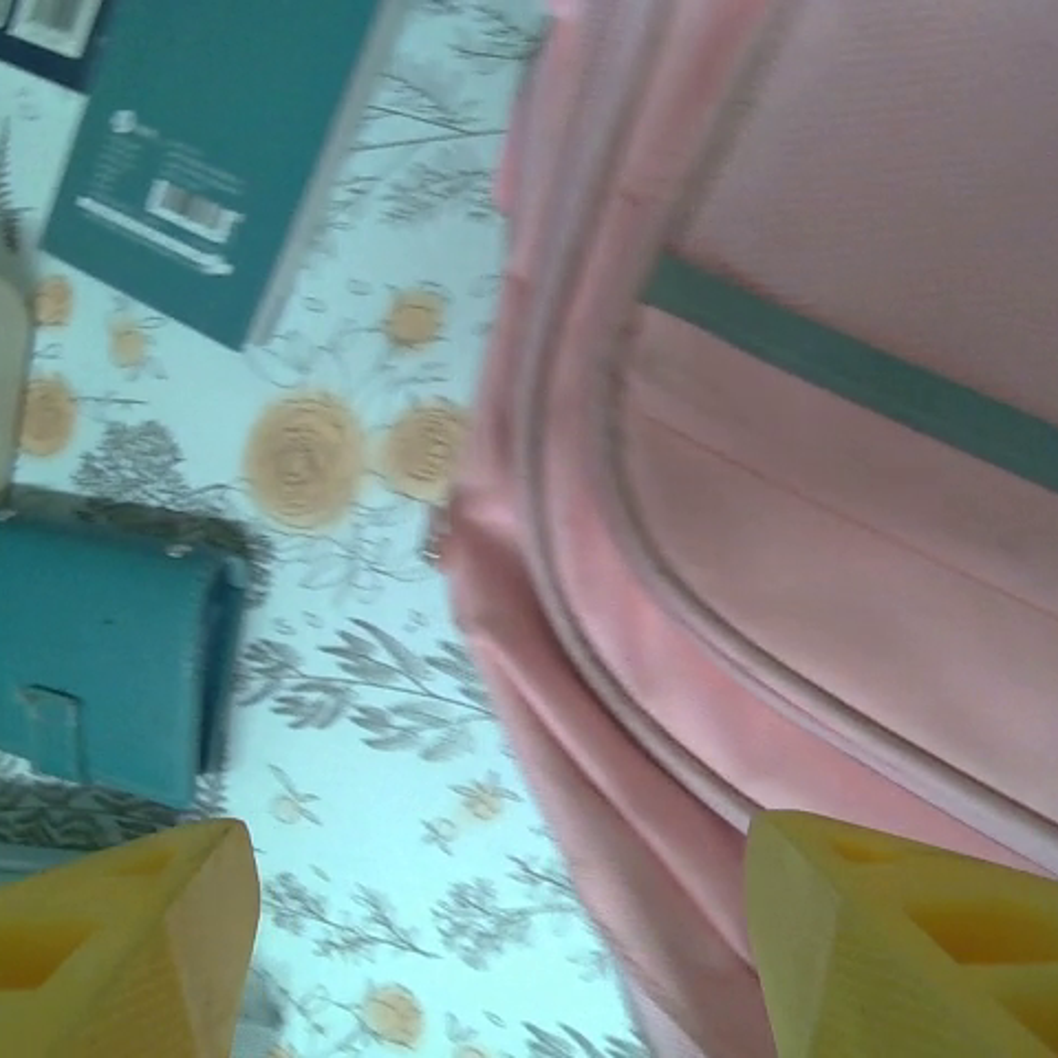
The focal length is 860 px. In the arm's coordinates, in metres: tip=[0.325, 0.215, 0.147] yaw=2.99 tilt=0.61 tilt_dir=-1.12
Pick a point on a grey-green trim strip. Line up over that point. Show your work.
Grey-green trim strip: at (1008, 439)
Going straight down, the gripper lands at: (649, 728)
Error right in the picture ~ 0.063 m
Error up in the picture ~ 0.051 m
Picture right, in the arm's axes = (cos(yaw), sin(yaw)) = (cos(2.99), sin(2.99)) = (-0.989, 0.151)
Picture up, in the arm's axes = (-sin(yaw), cos(yaw)) = (-0.151, -0.989)
Move = error right * picture right + error up * picture up = 0.063 * (-0.989, 0.151) + 0.051 * (-0.151, -0.989) = (-0.070, -0.041) m
New position = tip + move = (0.325, 0.215) + (-0.070, -0.041) = (0.255, 0.174) m
Distance to move = sqrt((-0.070)**2 + (-0.041)**2) = 0.081 m
Lined up already (within 0.02 m)? 0.081 >= 0.02, so no
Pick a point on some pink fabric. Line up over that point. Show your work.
Pink fabric: at (739, 596)
Going straight down, the gripper lands at: (649, 728)
Error right in the picture ~ 0.018 m
Error up in the picture ~ 0.026 m
Picture right, in the arm's axes = (cos(yaw), sin(yaw)) = (cos(2.99), sin(2.99)) = (-0.989, 0.151)
Picture up, in the arm's axes = (-sin(yaw), cos(yaw)) = (-0.151, -0.989)
Move = error right * picture right + error up * picture up = 0.018 * (-0.989, 0.151) + 0.026 * (-0.151, -0.989) = (-0.022, -0.023) m
New position = tip + move = (0.325, 0.215) + (-0.022, -0.023) = (0.303, 0.192) m
Distance to move = sqrt((-0.022)**2 + (-0.023)**2) = 0.032 m
Lined up already (within 0.02 m)? 0.032 >= 0.02, so no
